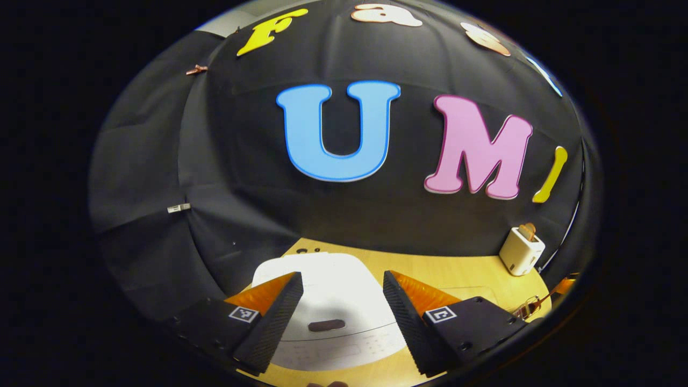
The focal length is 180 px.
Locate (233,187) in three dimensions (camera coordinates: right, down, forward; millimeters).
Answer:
(-449, -51, 599)

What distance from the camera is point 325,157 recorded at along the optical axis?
1.495 feet

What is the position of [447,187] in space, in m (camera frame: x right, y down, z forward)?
(0.291, -0.033, 0.418)

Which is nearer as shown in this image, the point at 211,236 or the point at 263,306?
the point at 263,306

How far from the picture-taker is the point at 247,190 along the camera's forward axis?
23.38 inches

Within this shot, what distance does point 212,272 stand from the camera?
558mm

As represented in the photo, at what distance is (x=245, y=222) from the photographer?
0.65 metres

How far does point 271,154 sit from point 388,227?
0.46 meters

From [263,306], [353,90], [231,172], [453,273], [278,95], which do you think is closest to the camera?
[263,306]

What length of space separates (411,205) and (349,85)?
41.4 cm

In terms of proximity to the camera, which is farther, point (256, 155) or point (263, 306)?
point (256, 155)

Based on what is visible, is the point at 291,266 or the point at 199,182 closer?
the point at 291,266

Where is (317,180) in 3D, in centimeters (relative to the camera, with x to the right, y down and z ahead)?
(-7.5, -5.9, 50.5)

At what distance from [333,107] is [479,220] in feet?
1.96

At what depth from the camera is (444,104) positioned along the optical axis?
30.8cm

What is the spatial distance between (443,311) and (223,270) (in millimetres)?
885

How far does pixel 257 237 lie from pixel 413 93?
82.9 centimetres

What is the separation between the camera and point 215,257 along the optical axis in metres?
0.58

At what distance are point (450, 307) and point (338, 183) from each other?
0.45 metres

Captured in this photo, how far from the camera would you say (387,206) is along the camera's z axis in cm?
50.1

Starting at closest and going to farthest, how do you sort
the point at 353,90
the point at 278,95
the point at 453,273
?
the point at 353,90 → the point at 278,95 → the point at 453,273

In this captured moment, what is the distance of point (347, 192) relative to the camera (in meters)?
0.50

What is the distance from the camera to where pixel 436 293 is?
8.8cm
